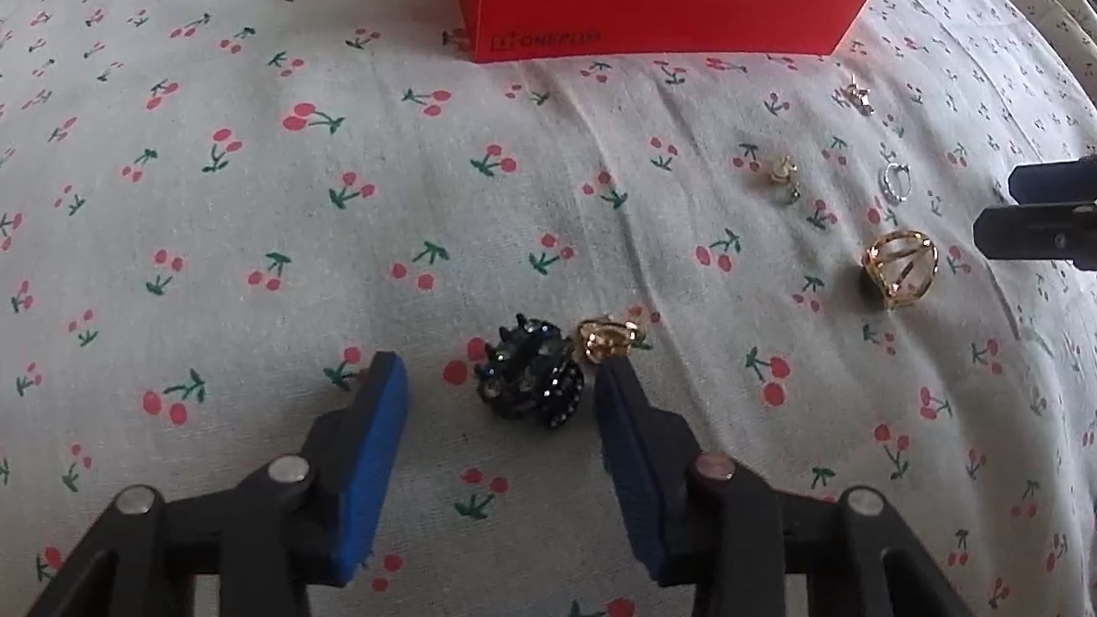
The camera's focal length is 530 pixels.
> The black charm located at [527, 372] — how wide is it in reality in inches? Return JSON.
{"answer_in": 0.9}
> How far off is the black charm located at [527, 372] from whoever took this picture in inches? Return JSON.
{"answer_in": 4.5}
